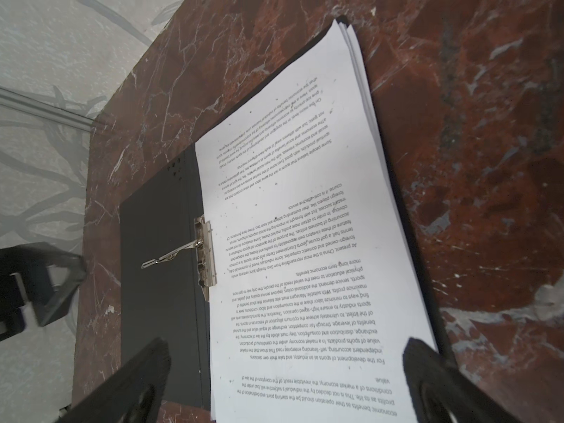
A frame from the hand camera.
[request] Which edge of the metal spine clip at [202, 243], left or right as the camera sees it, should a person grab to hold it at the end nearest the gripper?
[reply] Right.
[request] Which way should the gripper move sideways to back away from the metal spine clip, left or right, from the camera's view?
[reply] Right.
